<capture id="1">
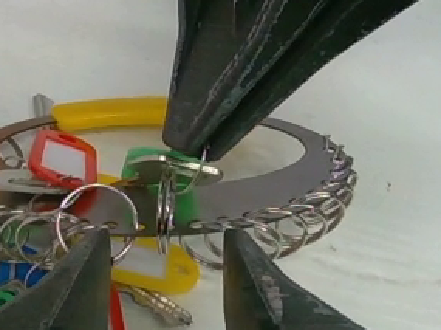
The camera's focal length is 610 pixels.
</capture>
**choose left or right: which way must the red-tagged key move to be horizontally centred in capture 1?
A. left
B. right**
B

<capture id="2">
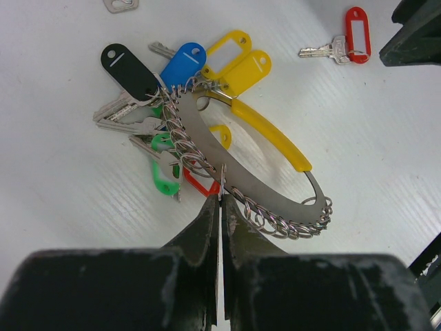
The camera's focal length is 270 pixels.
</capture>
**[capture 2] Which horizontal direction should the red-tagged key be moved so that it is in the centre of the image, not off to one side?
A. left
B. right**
A

